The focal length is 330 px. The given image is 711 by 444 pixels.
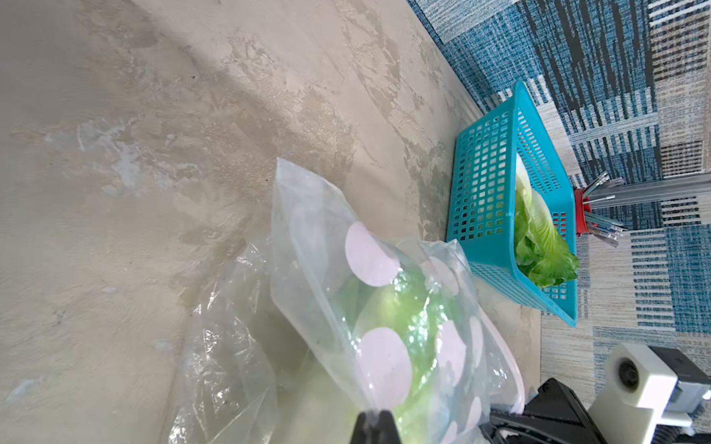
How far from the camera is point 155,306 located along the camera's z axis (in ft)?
0.684

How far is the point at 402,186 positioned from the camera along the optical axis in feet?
1.334

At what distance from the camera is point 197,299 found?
0.737 feet

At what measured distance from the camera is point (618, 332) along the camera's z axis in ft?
2.252

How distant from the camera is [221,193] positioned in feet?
0.806

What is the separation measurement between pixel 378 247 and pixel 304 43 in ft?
0.719

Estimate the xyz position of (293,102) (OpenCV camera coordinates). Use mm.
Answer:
(-53, -98, 302)

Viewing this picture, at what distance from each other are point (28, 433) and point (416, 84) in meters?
0.462

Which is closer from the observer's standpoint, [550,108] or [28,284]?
[28,284]

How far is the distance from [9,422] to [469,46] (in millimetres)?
622

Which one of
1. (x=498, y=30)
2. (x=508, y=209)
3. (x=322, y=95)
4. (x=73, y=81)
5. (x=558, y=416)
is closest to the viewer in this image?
(x=73, y=81)

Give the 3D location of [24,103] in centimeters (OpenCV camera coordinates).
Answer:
(-16.6, -5.6, 18.2)

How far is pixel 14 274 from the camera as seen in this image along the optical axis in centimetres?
17.0

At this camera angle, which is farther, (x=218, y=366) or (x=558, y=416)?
(x=558, y=416)

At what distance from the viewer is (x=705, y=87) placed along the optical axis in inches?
19.80

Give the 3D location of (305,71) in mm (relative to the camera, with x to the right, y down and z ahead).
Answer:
(-45, -129, 316)

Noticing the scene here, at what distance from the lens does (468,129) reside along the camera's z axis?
50.9 cm

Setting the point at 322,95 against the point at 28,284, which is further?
the point at 322,95

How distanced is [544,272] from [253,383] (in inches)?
18.20

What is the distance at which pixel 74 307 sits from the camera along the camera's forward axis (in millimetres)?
183

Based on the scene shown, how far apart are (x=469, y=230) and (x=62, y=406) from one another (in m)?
0.406

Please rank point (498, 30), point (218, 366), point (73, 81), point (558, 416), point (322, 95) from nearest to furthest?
point (73, 81)
point (218, 366)
point (558, 416)
point (322, 95)
point (498, 30)
